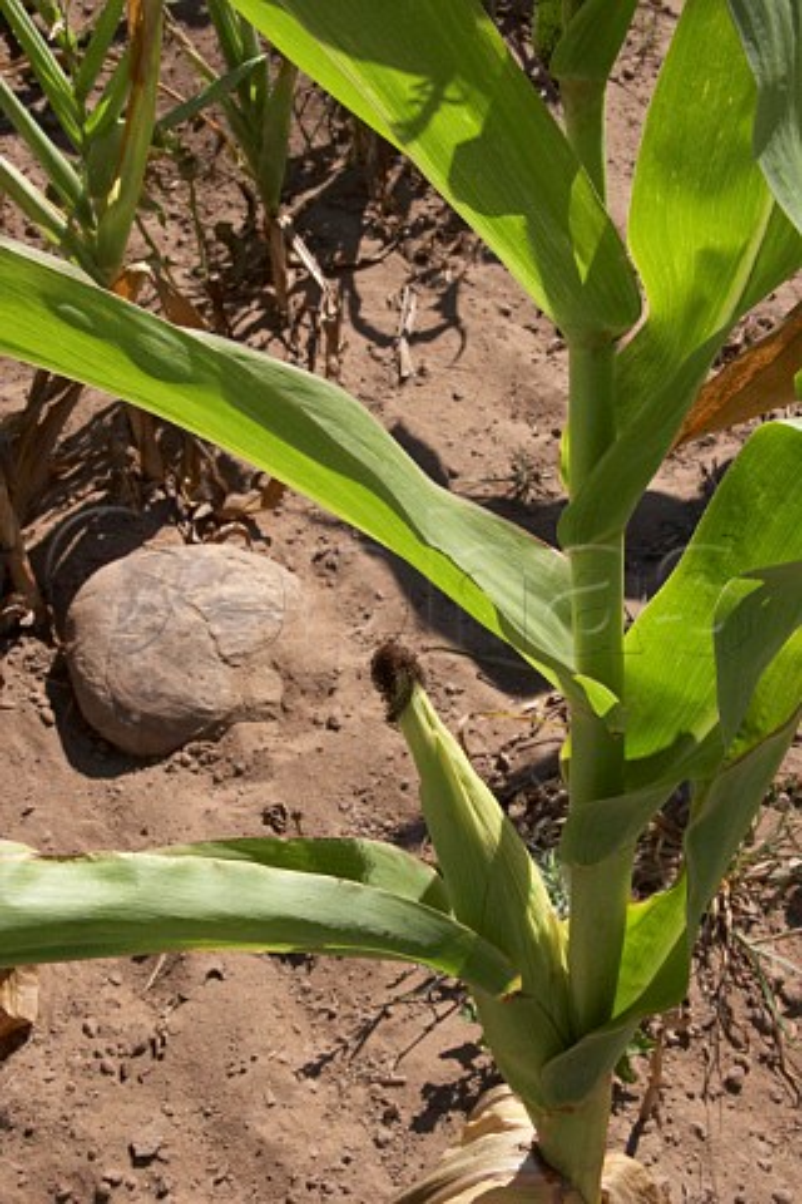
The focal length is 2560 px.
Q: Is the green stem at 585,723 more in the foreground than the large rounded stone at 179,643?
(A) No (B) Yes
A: B
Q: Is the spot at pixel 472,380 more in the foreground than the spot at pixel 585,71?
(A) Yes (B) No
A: B
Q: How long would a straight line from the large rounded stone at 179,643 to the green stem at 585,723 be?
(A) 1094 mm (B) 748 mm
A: B
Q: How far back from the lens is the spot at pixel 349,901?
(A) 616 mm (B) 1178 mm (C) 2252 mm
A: B
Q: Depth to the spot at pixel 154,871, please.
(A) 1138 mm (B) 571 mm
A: A
